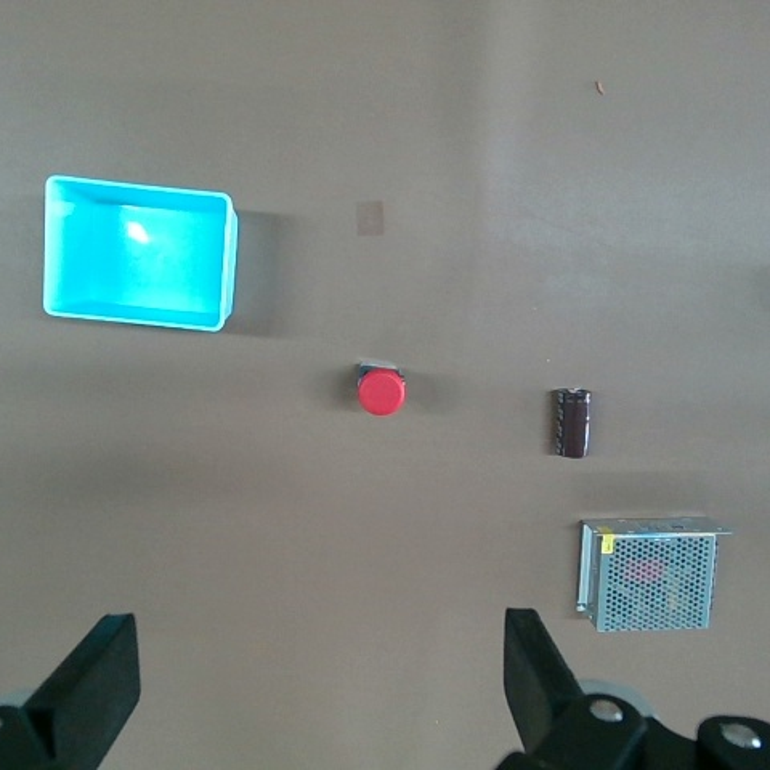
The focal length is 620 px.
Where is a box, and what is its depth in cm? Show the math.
Pixel: (137, 251)
Edge pixels: (44, 244), (234, 263)
Span in the image = √((234 - 44)² + (263 - 244)²) = 191 px
Actual span ≈ 15.6 cm
Distance = focal length × actual span / span in the image = 620 × 15.6 / 191 = 50.6 cm
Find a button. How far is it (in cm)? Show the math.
Pixel: (380, 392)
Edge pixels: (356, 389), (406, 389)
Span in the image = 406 - 356 = 50 px
Actual span ≈ 4.1 cm
Distance = focal length × actual span / span in the image = 620 × 4.1 / 50 = 50.8 cm
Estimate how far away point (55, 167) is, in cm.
54.5
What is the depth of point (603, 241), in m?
0.57
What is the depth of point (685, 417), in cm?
59.7
